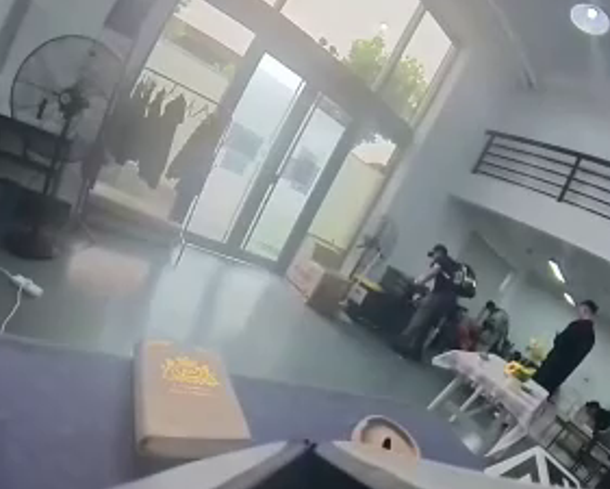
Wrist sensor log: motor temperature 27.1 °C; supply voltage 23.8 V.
Let me know the depth of the book at (185, 400).
Answer: 1.4ft
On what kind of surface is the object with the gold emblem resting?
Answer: The book with the gold emblem is resting on a dark bluish-grey surface.
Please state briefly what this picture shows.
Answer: The picture shows a tilted view of a bright, high-ceilinged indoor space, with several people in the background and a gripper at the lower edge.
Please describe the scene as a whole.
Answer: The scene is a spacious interior with tall glass doors and windows, a large standing fan, and dark garments hanging on a rack. Several people are gathered on the right near a table with a pale covering, below a balcony with a dark railing. In the foreground, a book with a gold emblem and a small rounded object lie on a dark bluish-grey surface.
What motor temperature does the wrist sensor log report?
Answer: The reported motor temperature is 27.1 °C.
Quick check: how far is the book at (185, 400) from pixel (365, 307)?
Answer: 13.7ft
